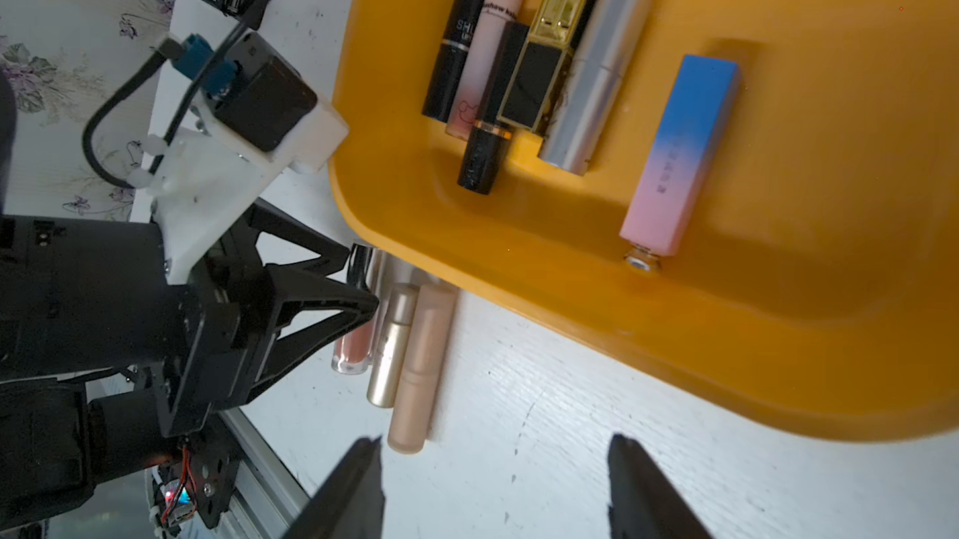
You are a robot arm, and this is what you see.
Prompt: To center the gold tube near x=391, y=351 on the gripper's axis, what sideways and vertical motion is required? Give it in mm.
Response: To center the gold tube near x=391, y=351 on the tool axis, the gripper moves 55 mm left and 89 mm down.

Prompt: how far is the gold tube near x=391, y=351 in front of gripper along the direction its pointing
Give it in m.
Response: Measured along the approach axis, the fingertips are short of the gold tube near x=391, y=351 by 0.126 m.

